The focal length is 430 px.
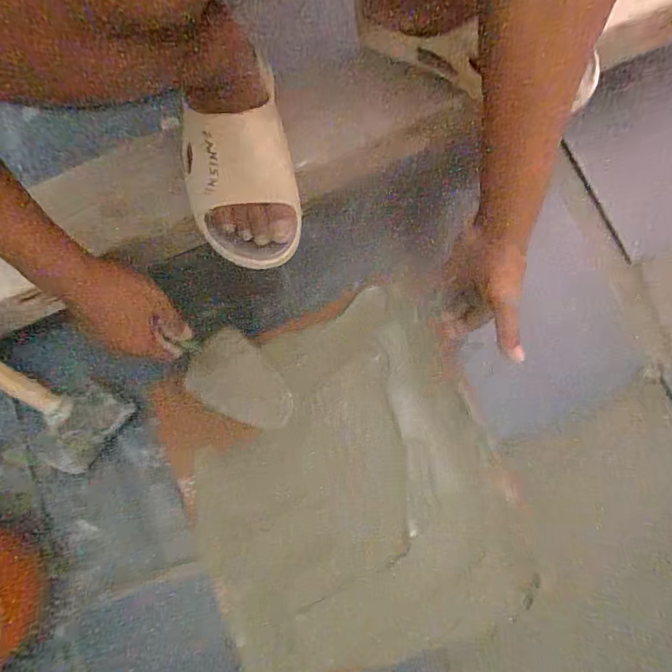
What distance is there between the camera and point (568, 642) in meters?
0.517

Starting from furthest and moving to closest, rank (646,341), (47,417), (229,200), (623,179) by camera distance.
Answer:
(623,179) > (646,341) > (47,417) > (229,200)

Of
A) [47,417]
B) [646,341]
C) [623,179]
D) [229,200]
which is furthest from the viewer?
[623,179]

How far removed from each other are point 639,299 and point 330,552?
19.67 inches

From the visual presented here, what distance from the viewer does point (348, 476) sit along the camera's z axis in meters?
0.473

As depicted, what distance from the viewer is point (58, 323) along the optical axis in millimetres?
478

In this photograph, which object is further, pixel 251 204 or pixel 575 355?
pixel 575 355

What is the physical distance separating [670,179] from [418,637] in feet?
2.234

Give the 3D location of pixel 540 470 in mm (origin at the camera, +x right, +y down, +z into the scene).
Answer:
(285, 190, 599)

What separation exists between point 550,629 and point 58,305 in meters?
0.713

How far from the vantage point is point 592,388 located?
22.86 inches

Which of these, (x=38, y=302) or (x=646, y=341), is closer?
(x=38, y=302)

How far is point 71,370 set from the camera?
18.88 inches

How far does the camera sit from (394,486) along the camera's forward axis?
1.499 feet

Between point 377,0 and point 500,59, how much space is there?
147 mm

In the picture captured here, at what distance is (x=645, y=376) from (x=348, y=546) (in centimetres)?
42.2

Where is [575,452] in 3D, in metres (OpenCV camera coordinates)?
(0.321, 0.158, 0.575)

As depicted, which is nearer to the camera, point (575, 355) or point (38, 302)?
point (38, 302)

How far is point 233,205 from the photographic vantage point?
0.425 m

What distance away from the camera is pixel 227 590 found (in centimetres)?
46.7

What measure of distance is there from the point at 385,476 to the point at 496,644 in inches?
11.91

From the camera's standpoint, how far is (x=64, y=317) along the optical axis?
48.1cm

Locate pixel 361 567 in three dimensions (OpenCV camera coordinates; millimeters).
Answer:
(28, 251, 449)
